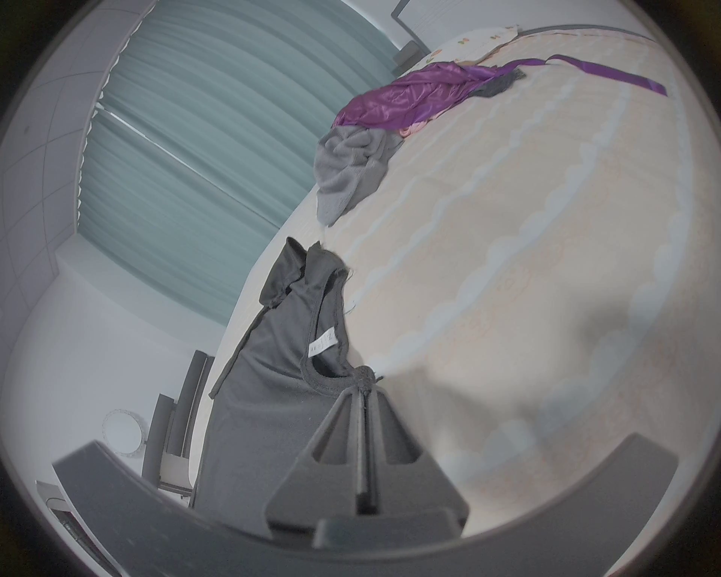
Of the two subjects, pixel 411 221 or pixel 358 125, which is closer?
pixel 411 221

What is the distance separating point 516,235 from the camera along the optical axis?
97 mm

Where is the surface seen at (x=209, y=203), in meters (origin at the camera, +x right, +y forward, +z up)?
(-1.294, 1.327, 0.734)

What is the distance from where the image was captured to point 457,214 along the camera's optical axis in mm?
143

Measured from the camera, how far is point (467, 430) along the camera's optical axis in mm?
73

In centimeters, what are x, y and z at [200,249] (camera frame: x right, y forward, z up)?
(-158.1, 157.6, 39.1)

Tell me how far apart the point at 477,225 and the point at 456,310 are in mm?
65

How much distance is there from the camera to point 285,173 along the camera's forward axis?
131.7 cm

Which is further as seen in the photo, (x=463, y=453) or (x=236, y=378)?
(x=236, y=378)

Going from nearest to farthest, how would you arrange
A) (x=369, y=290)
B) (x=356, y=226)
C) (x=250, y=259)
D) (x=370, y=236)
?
1. (x=369, y=290)
2. (x=370, y=236)
3. (x=356, y=226)
4. (x=250, y=259)

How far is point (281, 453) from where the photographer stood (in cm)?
14.0

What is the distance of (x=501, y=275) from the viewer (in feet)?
0.32

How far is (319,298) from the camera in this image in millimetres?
232

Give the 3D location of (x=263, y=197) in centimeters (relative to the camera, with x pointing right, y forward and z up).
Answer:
(-78.9, 139.9, 74.6)

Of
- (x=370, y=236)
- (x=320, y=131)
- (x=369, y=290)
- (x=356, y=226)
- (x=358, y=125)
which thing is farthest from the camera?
(x=320, y=131)

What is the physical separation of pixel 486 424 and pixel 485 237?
110 mm

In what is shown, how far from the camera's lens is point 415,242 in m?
0.17

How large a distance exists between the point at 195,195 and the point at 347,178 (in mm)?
1793

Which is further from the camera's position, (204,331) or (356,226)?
(204,331)

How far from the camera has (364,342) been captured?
6.07 inches

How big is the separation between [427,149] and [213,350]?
282.0 cm

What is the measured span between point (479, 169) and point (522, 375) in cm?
17.1

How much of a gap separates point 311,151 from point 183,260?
66.82 inches
